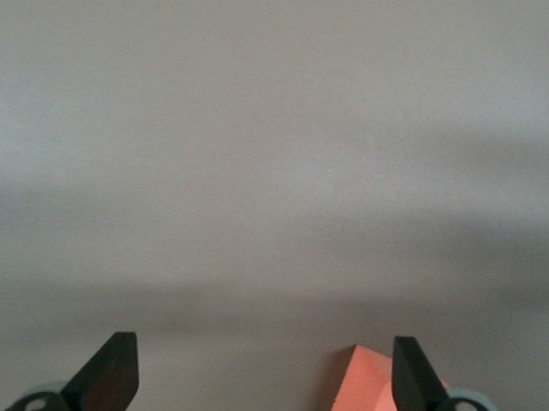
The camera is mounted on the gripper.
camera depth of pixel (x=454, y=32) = 0.304 m
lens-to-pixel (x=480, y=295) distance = 0.314 m
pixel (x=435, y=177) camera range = 0.307 m
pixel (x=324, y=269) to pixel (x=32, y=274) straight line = 0.188 m
